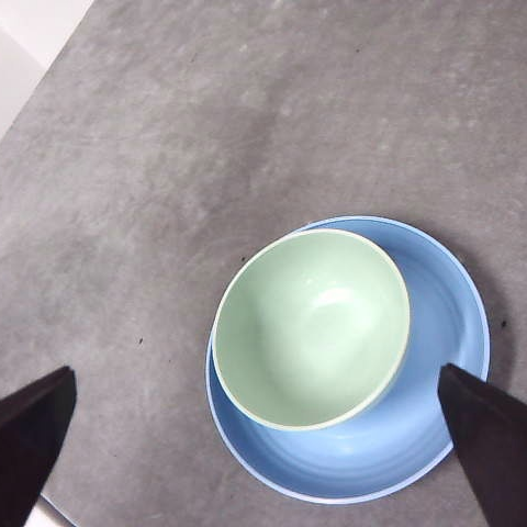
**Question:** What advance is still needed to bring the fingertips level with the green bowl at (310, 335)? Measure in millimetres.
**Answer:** 220 mm in the pointing direction.

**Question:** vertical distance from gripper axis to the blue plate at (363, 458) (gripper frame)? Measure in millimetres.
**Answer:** Looks like 159 mm down.

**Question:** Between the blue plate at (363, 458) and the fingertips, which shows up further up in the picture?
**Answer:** In the picture, the fingertips appear further up.

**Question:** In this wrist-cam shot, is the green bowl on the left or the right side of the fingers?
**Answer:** It's right for the green bowl.

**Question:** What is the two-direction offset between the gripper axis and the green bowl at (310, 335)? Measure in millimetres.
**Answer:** You'd move 39 mm right and 112 mm down.

